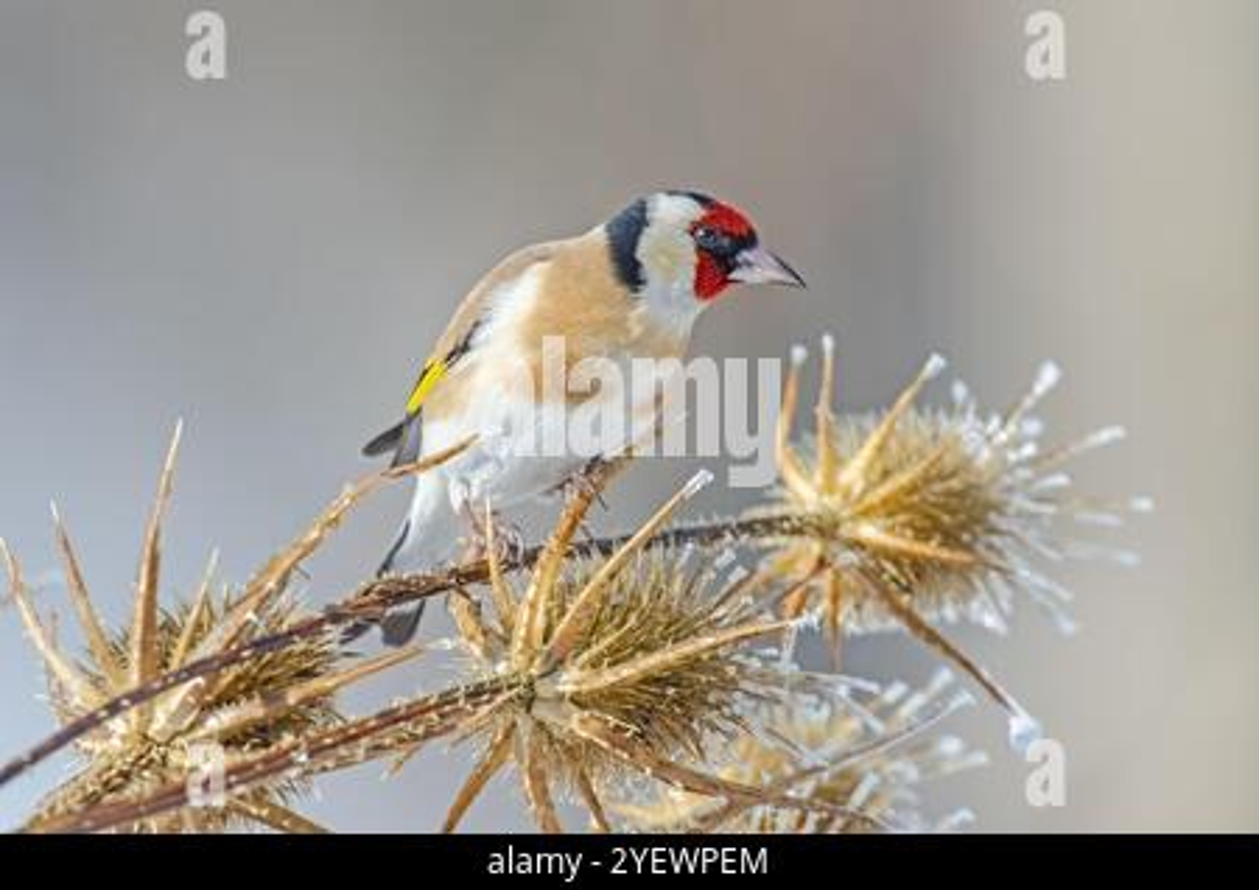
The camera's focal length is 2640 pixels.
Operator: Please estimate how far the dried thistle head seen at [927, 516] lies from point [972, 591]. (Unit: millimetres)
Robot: 20 mm.
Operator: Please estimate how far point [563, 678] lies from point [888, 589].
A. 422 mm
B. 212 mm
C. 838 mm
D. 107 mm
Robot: D
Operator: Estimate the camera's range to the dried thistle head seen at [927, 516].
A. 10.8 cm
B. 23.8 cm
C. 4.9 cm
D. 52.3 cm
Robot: D
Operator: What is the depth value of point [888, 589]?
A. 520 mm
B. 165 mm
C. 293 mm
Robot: A
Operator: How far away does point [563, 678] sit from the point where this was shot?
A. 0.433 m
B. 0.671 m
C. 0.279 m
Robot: A
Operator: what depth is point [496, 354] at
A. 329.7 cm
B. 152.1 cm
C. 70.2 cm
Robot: C
